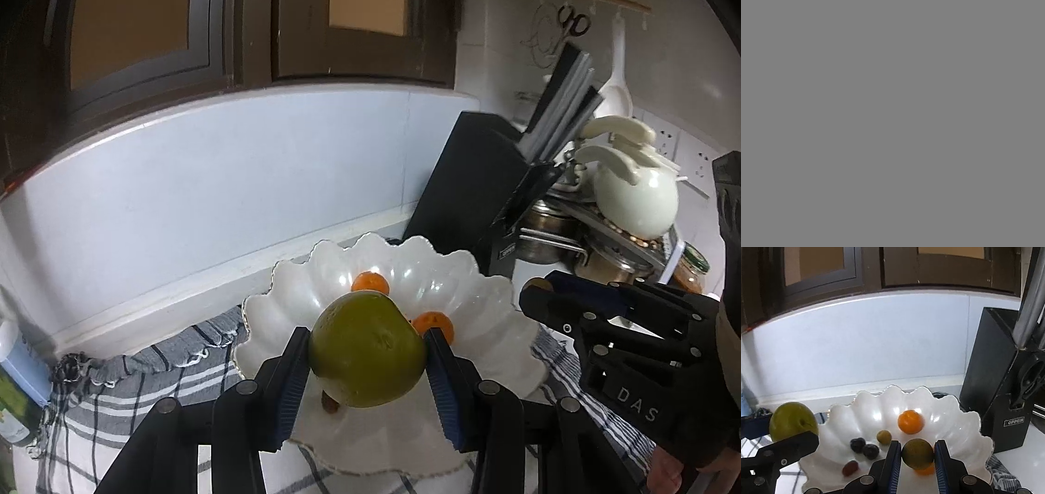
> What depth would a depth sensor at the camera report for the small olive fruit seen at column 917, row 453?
10.9 centimetres
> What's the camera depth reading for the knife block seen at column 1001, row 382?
20.6 centimetres
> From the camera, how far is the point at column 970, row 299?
33.4 centimetres
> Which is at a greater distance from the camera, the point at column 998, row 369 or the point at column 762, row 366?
the point at column 762, row 366
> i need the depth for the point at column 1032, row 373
17.3 centimetres
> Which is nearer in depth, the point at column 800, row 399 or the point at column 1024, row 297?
the point at column 1024, row 297
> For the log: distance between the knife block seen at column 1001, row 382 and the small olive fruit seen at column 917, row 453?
16.3 centimetres
